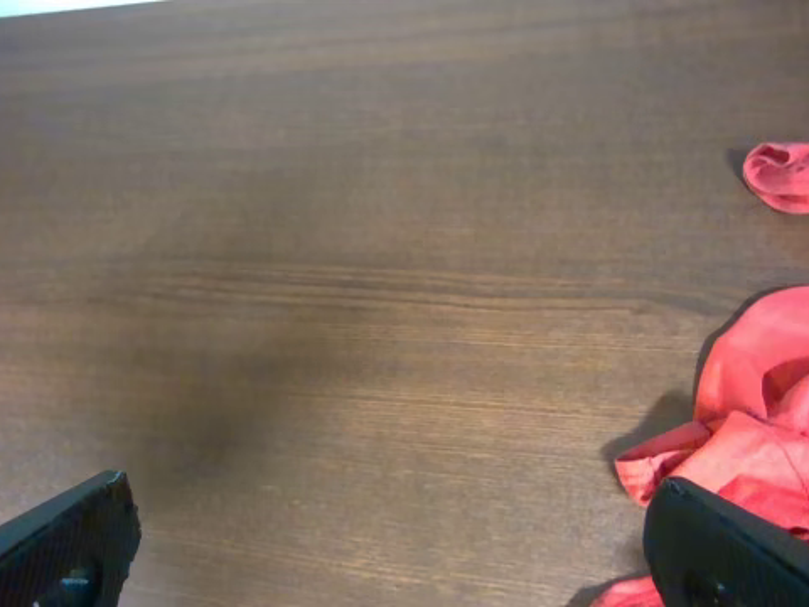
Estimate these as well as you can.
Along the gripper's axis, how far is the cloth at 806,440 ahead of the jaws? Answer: About 6.0 in.
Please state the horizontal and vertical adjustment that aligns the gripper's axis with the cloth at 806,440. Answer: Right by 8.3 in and down by 4.3 in.
